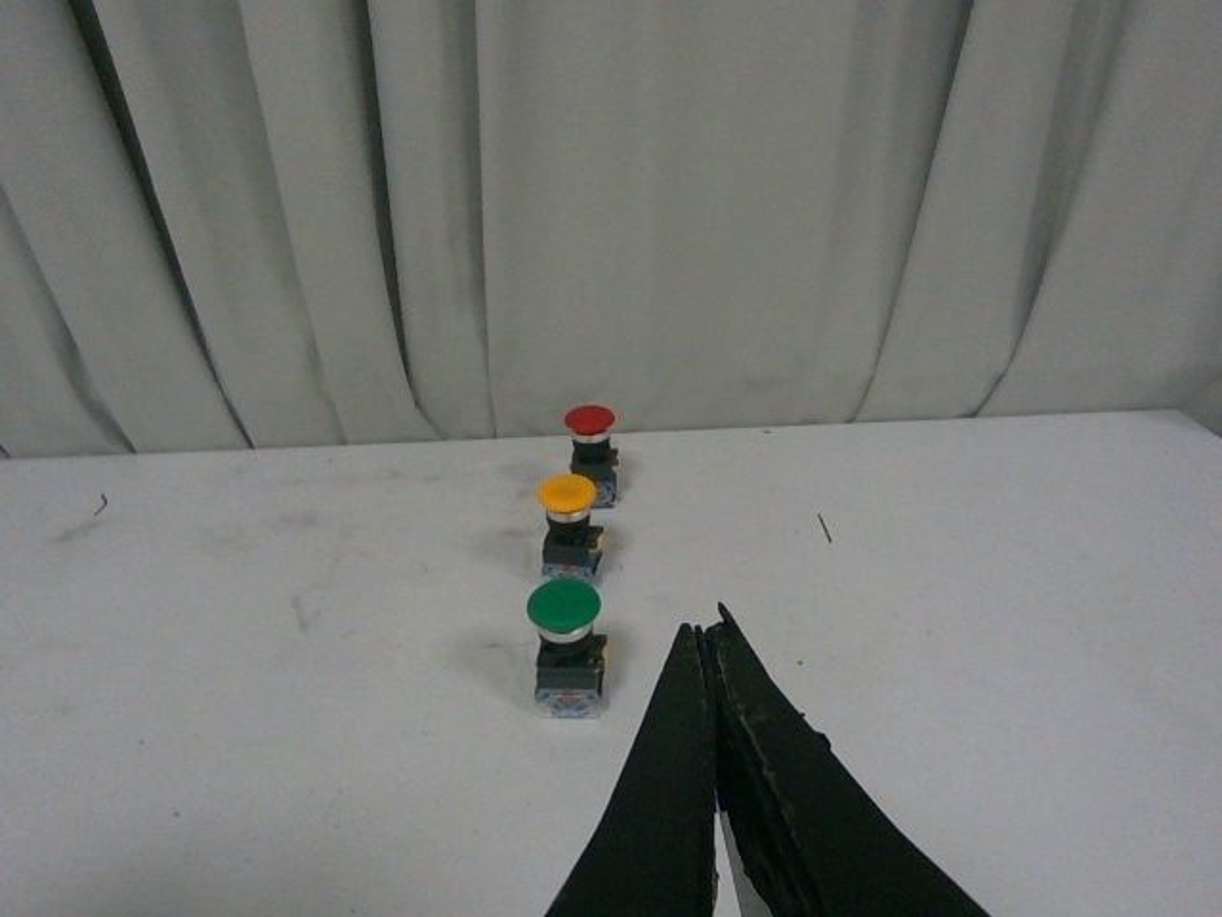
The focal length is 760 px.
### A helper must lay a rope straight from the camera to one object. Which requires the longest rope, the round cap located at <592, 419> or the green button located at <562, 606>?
the round cap

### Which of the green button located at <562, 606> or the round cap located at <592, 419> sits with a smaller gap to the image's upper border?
the round cap

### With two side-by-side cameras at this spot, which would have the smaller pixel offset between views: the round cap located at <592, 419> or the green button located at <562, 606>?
the round cap

